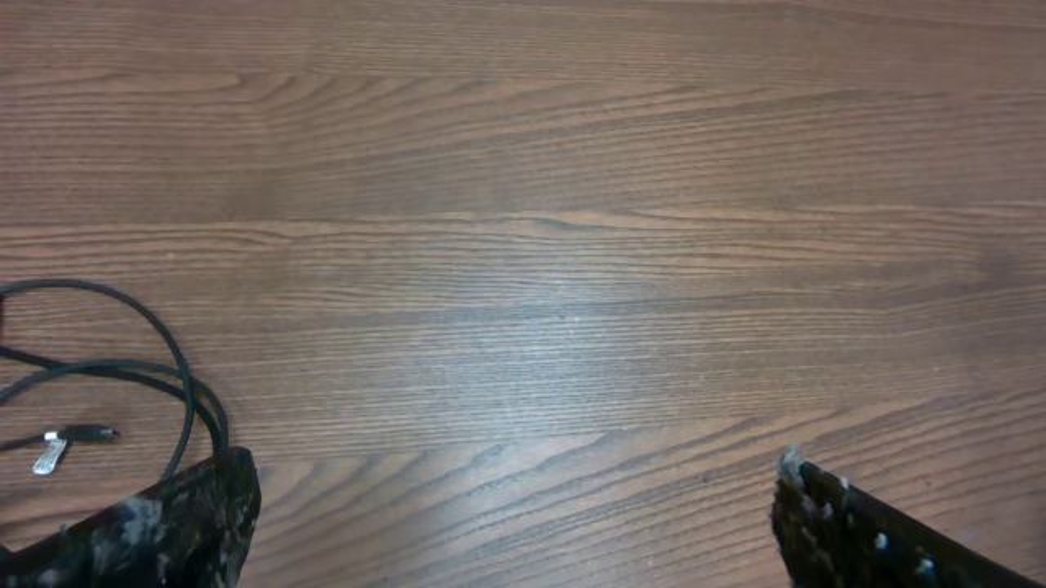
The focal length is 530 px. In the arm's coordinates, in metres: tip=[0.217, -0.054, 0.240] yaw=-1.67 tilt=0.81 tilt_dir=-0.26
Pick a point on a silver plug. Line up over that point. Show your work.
Silver plug: pixel (49, 454)
Spot straight below the gripper: (454, 483)
Offset right in the picture: about -0.226 m
Offset up in the picture: about 0.012 m
Picture right, in the arm's axes = (cos(yaw), sin(yaw)) = (cos(-1.67), sin(-1.67)) = (-0.099, -0.995)
Picture up, in the arm's axes = (-sin(yaw), cos(yaw)) = (0.995, -0.099)
Move = offset right * picture right + offset up * picture up = -0.226 * (-0.099, -0.995) + 0.012 * (0.995, -0.099) = (0.034, 0.224) m
New position = tip + move = (0.217, -0.054) + (0.034, 0.224) = (0.251, 0.170) m
Distance to move = sqrt(0.034^2 + 0.224^2) = 0.227 m
Lined up before moving (within 0.02 m)? 0.227 >= 0.02, so no
